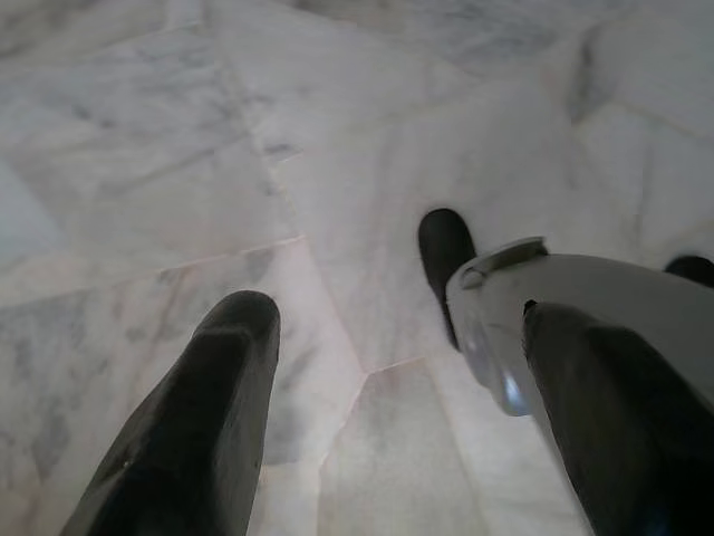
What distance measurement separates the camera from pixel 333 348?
0.64 m

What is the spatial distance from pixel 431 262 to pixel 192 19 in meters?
0.46

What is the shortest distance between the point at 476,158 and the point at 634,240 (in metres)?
0.23

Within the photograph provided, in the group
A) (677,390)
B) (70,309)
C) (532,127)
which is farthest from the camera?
(70,309)

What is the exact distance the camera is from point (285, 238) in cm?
63.1

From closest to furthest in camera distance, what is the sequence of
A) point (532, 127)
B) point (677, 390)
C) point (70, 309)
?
point (677, 390) → point (532, 127) → point (70, 309)

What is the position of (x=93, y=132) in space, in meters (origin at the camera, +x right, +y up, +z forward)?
(-0.386, 0.197, 0.644)

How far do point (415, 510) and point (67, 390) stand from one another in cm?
55.5

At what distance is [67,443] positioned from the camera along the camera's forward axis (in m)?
0.70

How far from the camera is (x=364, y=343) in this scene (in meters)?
0.64

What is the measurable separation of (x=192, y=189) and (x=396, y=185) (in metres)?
0.29

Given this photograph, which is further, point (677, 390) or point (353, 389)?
point (353, 389)

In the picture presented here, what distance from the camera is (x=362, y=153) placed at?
2.000 feet

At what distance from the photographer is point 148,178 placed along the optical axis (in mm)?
642

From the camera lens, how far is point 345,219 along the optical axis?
2.041 feet

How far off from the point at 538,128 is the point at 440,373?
35.3cm

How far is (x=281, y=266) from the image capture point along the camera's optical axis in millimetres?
636

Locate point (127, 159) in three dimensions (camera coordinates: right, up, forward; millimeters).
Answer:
(-334, 158, 642)

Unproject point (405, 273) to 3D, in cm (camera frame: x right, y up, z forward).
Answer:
(6.0, -0.5, 62.4)

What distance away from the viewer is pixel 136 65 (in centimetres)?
62.5

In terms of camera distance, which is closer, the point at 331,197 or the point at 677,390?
the point at 677,390

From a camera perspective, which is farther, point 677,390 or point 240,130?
point 240,130

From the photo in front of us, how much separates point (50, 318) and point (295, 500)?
1.512ft
